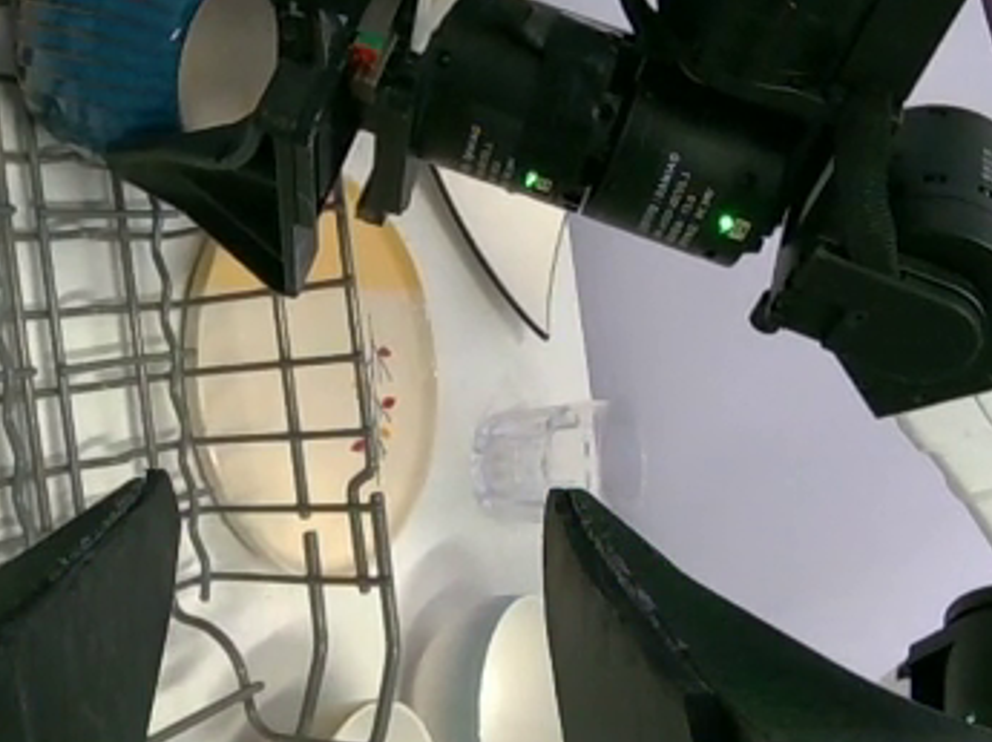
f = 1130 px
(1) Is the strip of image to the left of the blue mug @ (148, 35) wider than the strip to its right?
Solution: no
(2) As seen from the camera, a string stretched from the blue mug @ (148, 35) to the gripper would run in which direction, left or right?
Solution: right
